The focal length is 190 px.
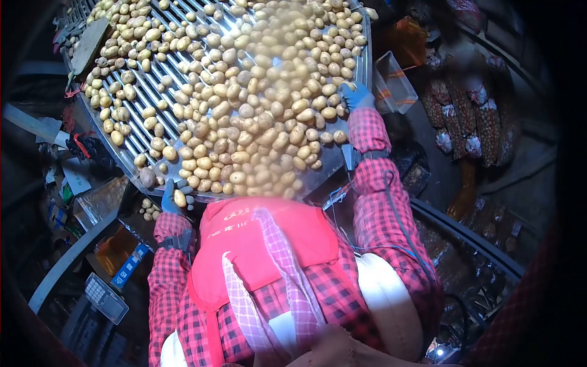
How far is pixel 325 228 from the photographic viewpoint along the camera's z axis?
28.2 centimetres

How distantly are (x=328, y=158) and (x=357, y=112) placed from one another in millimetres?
227

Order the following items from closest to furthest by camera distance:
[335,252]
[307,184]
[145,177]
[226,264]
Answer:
[226,264]
[335,252]
[145,177]
[307,184]

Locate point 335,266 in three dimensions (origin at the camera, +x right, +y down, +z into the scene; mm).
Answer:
(63, 102, 204)

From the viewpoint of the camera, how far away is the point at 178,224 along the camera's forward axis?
44.1 centimetres

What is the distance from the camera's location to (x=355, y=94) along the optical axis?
0.442 m

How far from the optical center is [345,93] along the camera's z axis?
0.455 metres

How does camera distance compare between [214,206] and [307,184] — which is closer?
[214,206]

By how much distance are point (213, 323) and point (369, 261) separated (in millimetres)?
220

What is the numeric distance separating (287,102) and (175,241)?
48.6 centimetres

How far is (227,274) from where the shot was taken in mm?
191

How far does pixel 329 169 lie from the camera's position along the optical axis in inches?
25.56

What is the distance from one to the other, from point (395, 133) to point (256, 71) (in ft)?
4.713

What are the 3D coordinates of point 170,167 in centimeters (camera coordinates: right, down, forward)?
(-36.3, -4.5, 53.5)

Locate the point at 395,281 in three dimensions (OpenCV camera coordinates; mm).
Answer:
(137, 121, 175)

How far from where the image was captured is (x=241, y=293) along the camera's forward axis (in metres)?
0.162

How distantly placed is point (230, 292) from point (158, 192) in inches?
19.12

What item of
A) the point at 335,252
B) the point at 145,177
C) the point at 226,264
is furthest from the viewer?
the point at 145,177

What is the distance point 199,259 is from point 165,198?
0.269 m

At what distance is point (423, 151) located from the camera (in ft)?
4.145

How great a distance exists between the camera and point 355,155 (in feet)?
1.405

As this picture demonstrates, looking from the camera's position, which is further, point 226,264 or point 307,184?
point 307,184
